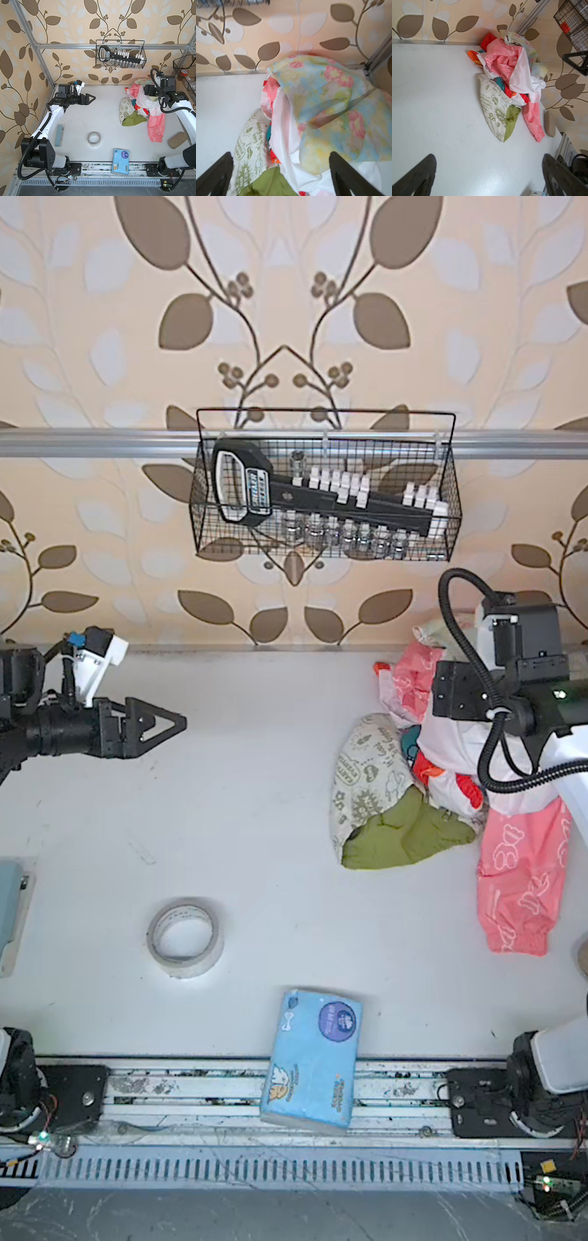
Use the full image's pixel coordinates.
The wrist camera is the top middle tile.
- Should the jaws be shifted right to match up with the cream cloth at (249, 149)?
(a) No
(b) Yes
- a
- Given the gripper's current pointing direction, how far ahead of the fingertips is the cream cloth at (249, 149)?
(a) 0.163 m
(b) 0.097 m
- a
